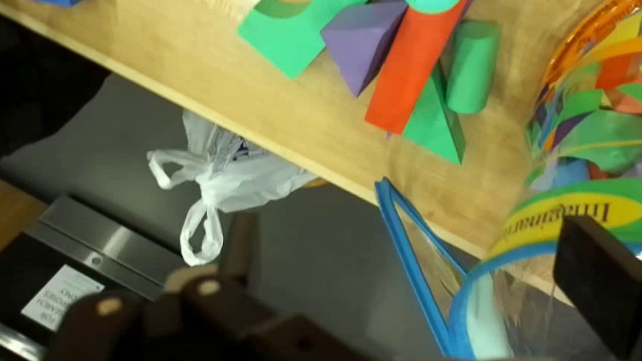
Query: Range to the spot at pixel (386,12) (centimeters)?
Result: 43.4 centimeters.
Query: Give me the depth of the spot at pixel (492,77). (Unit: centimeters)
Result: 51.1 centimeters.
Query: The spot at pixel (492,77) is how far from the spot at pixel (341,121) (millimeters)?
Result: 168 millimeters.
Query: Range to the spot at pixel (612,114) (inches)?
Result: 12.1 inches.
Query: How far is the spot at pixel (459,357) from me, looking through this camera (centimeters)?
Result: 36.6 centimeters.
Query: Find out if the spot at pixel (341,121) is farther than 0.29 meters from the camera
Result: Yes.
